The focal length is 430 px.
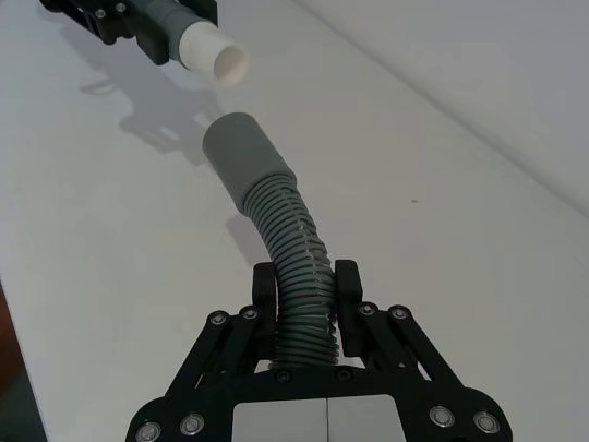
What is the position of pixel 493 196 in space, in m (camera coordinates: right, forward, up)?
(0.180, 0.393, 0.022)

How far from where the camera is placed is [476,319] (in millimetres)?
305

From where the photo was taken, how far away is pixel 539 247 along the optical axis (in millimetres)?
359

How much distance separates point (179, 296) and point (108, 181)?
110 mm

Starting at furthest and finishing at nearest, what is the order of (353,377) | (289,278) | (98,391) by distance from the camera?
(98,391) → (289,278) → (353,377)

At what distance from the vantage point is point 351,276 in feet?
0.549

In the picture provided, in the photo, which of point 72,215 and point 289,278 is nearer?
point 289,278

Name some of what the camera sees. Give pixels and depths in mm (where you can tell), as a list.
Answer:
- wider grey open cuff (241, 153)
- ribbed hose (292, 247): 170 mm

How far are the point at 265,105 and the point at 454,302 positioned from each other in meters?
0.268

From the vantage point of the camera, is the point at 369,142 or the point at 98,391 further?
the point at 369,142

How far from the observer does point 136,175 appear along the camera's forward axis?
31.8 cm

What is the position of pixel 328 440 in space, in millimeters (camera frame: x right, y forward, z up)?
(9, 105, -54)

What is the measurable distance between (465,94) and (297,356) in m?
0.374

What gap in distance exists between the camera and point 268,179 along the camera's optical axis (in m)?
0.172

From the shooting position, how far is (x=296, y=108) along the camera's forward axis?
1.467 feet

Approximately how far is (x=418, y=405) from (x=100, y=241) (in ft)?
0.765

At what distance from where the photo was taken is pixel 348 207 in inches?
14.47

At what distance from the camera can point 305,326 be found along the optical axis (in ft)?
0.521
